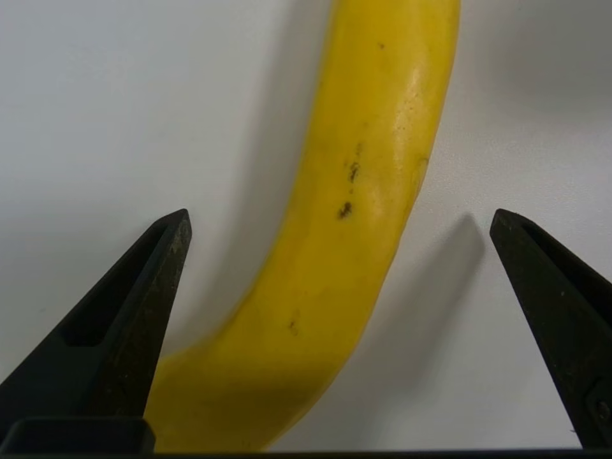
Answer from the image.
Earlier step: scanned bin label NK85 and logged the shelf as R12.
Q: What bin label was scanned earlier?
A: NK85
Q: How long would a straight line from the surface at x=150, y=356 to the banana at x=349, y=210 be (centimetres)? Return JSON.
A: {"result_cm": 5.7}
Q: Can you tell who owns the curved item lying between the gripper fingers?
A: No, the photo doesn't show who it belongs to.
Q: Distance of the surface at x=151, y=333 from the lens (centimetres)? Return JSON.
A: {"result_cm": 9.4}
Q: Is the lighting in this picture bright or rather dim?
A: Rather dim, with soft shadows
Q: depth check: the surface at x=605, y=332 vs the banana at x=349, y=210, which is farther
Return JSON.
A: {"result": "banana at x=349, y=210"}
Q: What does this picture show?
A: A yellow banana, or a toy one, with a few dark marks lies on a plain pale surface between two black gripper fingers.
